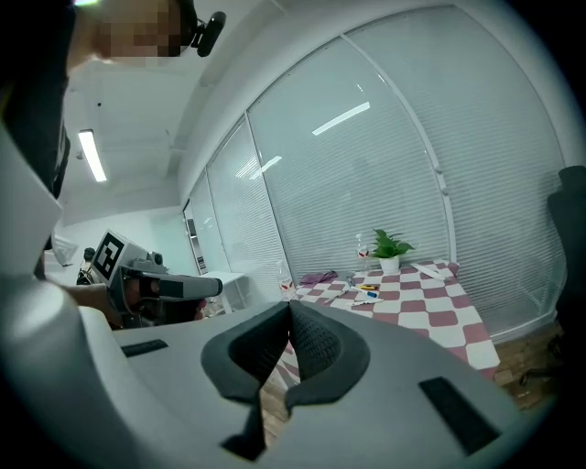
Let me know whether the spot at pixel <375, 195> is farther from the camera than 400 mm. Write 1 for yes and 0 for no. 1
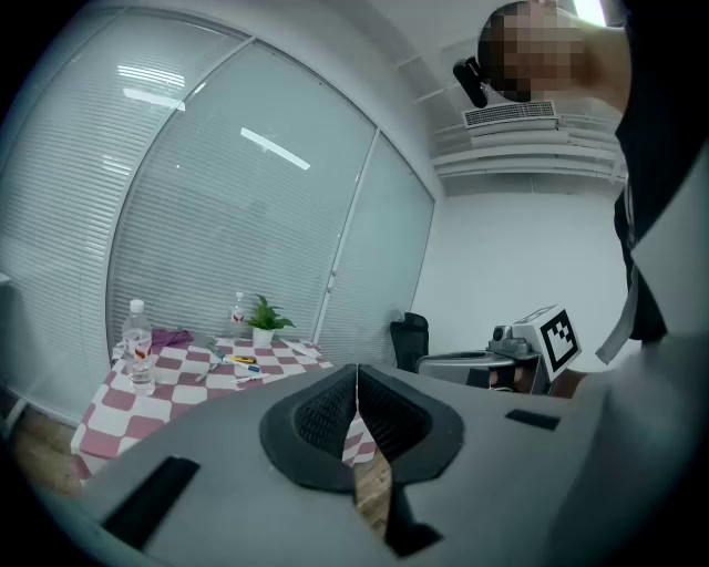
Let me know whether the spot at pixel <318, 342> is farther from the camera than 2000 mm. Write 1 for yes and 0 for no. 0
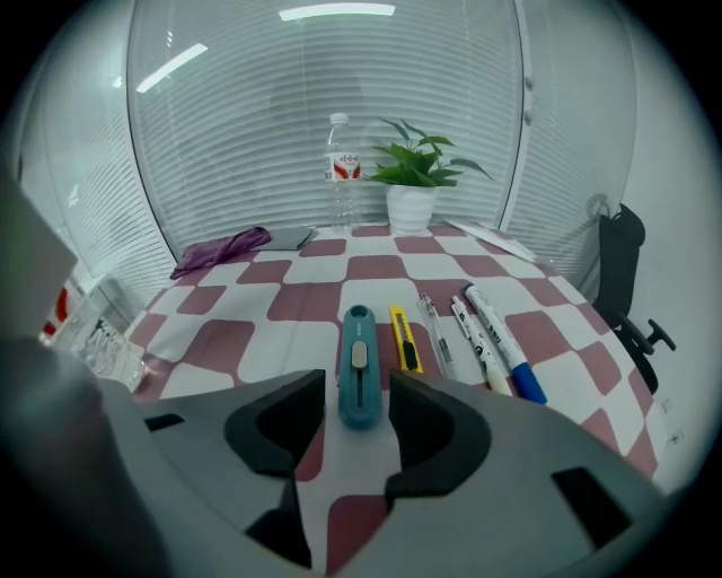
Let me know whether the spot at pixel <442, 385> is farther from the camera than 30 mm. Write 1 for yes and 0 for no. 1
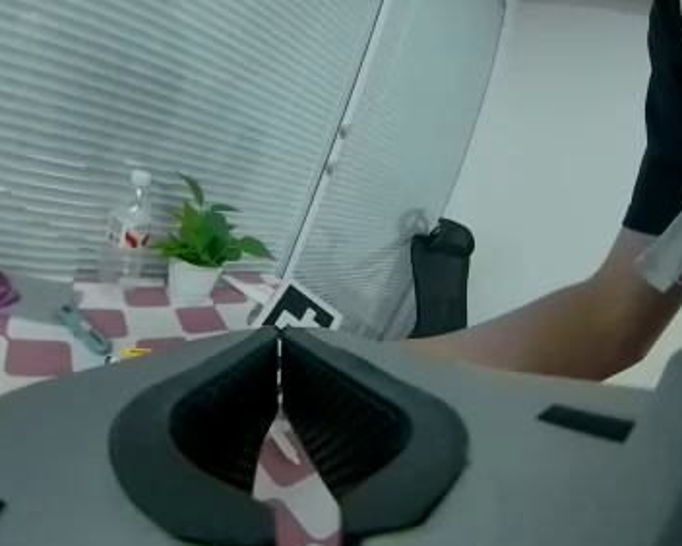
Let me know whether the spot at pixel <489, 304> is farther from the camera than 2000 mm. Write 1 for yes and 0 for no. 0
